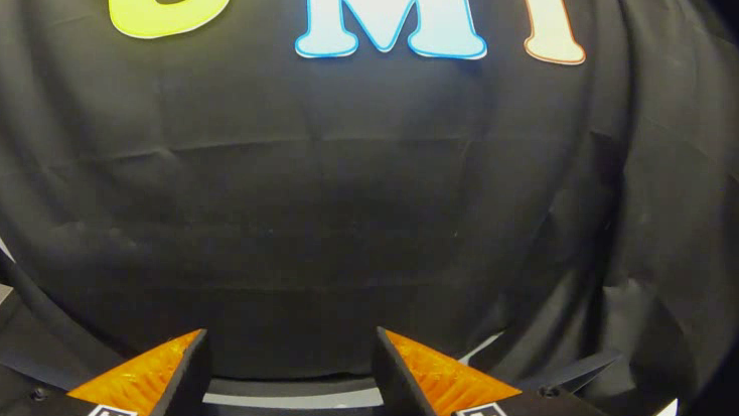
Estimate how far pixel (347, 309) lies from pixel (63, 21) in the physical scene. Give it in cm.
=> ~105.1 cm.
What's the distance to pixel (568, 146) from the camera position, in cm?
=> ~65.9 cm.
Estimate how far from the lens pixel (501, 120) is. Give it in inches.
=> ~24.1 in.
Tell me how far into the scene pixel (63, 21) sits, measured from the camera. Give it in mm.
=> ~344 mm.
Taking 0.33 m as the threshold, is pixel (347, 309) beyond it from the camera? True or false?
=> True.
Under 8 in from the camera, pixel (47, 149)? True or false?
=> False.
